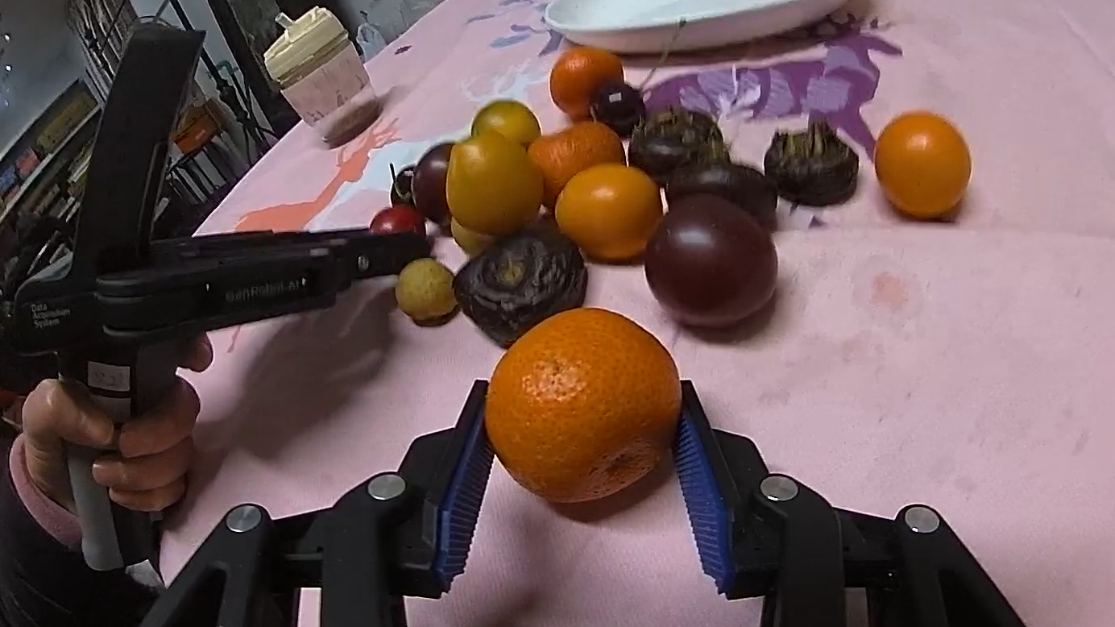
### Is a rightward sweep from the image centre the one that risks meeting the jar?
No

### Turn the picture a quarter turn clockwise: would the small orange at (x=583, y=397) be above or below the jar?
Below

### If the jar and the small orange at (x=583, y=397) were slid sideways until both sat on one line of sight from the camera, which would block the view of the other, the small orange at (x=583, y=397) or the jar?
The small orange

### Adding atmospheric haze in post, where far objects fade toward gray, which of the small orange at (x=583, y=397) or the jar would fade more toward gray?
The jar

